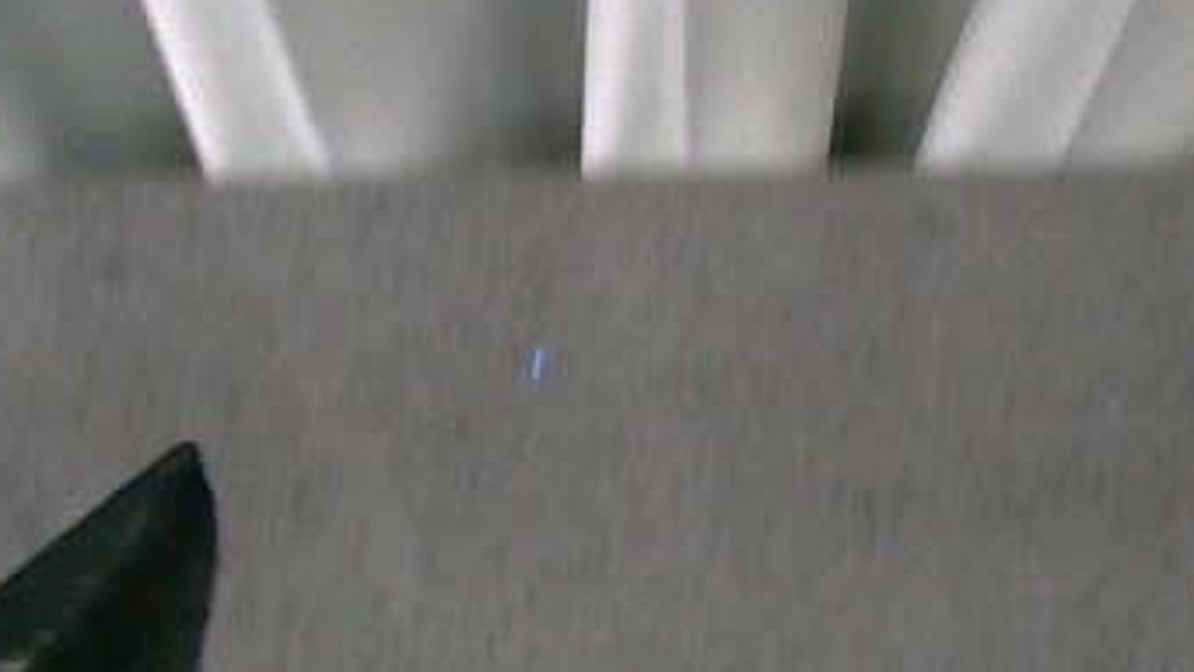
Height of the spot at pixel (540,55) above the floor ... 2.8 cm.
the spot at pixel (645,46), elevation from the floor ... 7.3 cm.
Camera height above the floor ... 37.4 cm.
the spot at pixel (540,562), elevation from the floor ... 0.0 cm.
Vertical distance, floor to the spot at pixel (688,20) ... 8.8 cm.
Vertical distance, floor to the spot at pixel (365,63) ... 5.7 cm.
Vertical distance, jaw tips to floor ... 28.3 cm.
